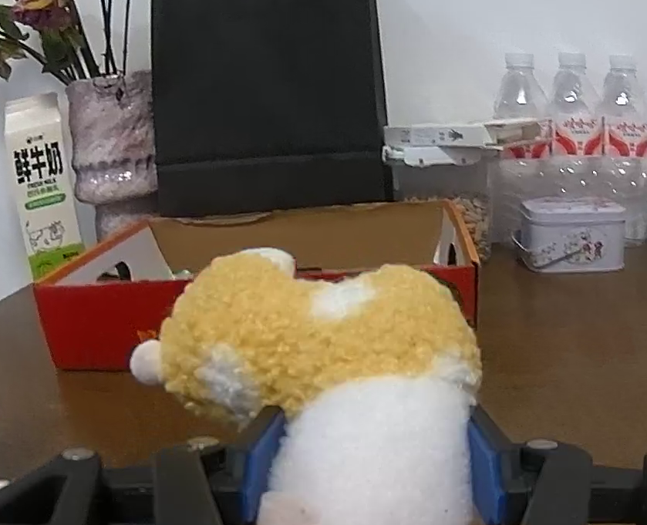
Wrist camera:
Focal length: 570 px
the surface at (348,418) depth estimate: 0.123 m
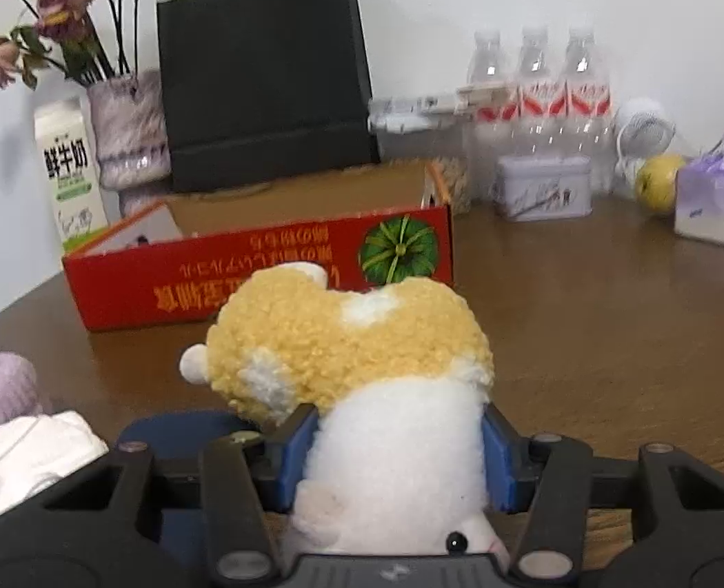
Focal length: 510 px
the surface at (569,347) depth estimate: 0.290 m
